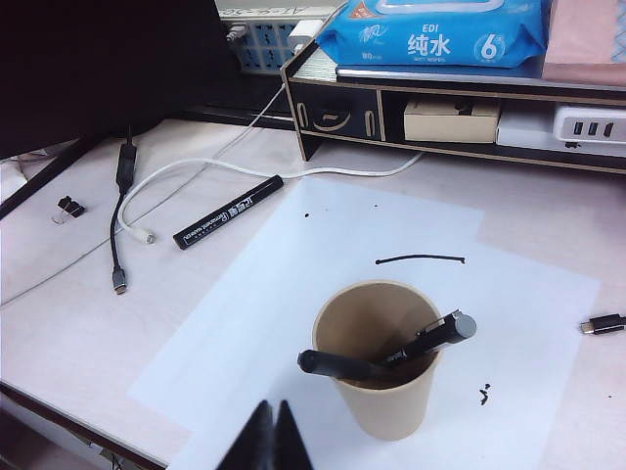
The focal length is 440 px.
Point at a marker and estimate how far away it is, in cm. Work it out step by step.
Position in the image: (227, 212)
Endpoints: (177, 243), (281, 178)
Size in the image = √((281 - 177)² + (243 - 178)²) = 123 px
Real size ≈ 13.7 cm
Depth = focal length · real size / size in the image = 440 · 13.7 / 123 = 49.0 cm
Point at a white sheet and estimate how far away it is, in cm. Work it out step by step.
Position in the image: (229, 359)
Endpoints: (184, 324), (577, 324)
Size in the image = 577 - 184 = 393 px
Real size ≈ 32.6 cm
Depth = focal length · real size / size in the image = 440 · 32.6 / 393 = 36.5 cm
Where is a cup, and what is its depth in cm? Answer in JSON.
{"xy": [373, 317], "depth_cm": 29.9}
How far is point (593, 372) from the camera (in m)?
0.311
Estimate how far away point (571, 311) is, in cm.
34.7
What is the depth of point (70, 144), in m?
0.669
